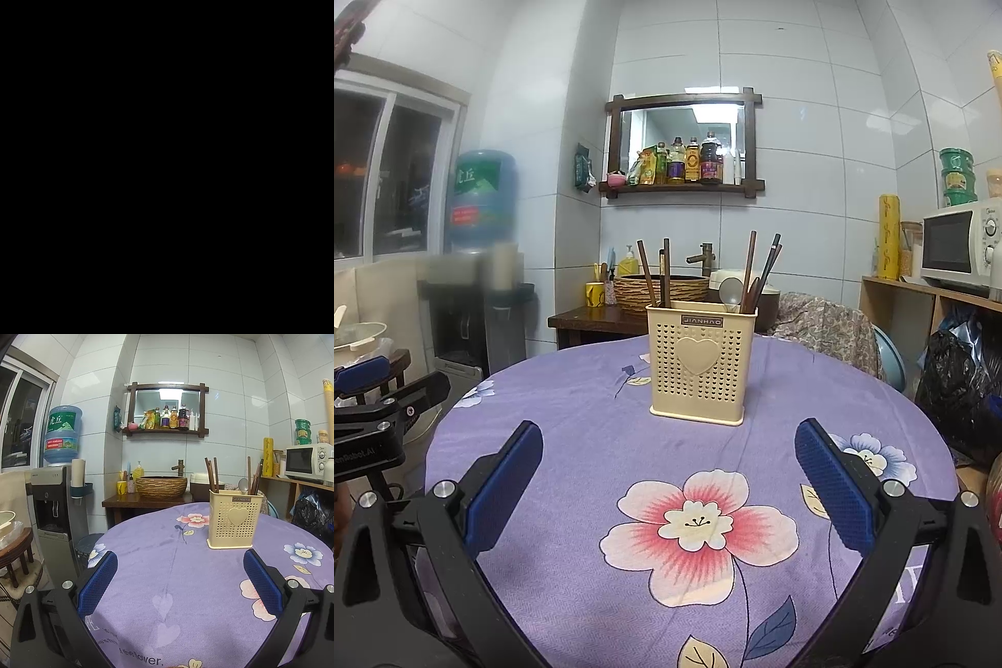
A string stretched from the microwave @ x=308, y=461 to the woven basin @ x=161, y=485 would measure 103.8 centimetres.
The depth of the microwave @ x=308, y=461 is 71.3 centimetres.
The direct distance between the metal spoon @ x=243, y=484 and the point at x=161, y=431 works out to 107.6 centimetres.
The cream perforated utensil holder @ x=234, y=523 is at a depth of 38.1 centimetres.
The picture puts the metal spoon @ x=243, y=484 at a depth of 41.7 centimetres.
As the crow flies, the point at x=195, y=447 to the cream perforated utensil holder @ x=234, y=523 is 113.3 centimetres.
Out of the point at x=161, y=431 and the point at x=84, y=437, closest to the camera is the point at x=84, y=437.
